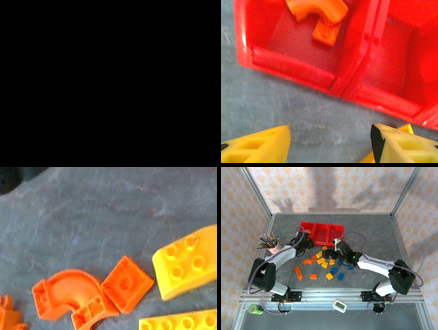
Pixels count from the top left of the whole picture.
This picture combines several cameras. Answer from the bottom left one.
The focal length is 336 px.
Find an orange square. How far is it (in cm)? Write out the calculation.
Position in the image: (128, 283)
Edges: (111, 301), (141, 269)
Size in the image = sqrt((141 - 111)**2 + (301 - 269)**2) = 44 px
Real size ~ 3.4 cm
Distance = focal length * real size / size in the image = 336 * 3.4 / 44 = 26.0 cm
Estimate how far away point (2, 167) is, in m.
0.157
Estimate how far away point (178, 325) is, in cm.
22.6
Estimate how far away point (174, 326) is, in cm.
22.6
